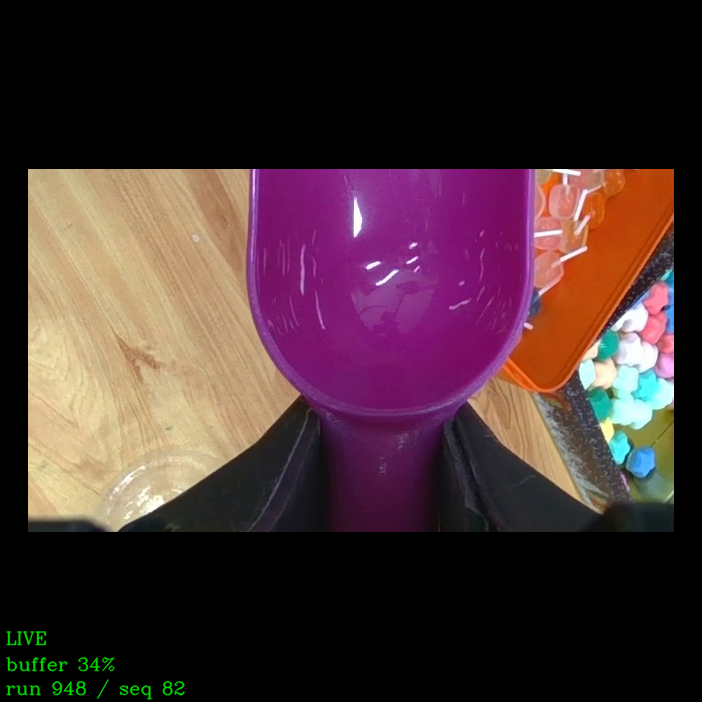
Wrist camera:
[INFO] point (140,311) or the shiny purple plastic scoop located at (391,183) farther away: point (140,311)
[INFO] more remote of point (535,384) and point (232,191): point (535,384)
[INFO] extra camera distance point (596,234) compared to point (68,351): 4.7 in
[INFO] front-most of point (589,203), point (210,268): point (210,268)
